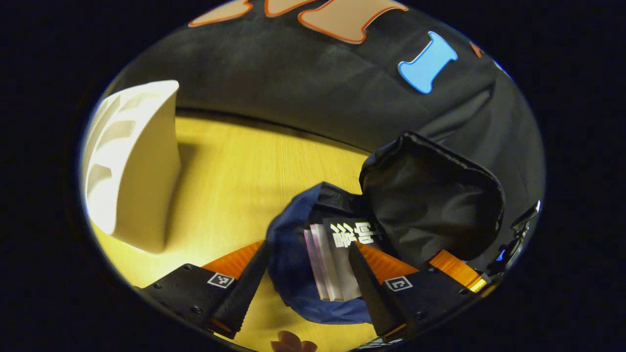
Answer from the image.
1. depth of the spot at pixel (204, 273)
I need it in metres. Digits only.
0.064
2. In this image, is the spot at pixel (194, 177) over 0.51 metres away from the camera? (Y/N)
N
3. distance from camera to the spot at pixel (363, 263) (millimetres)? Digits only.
103
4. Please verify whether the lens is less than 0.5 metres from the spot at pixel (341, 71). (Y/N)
Y
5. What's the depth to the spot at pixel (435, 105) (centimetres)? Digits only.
35.2
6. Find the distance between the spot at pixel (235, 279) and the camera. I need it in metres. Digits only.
0.071
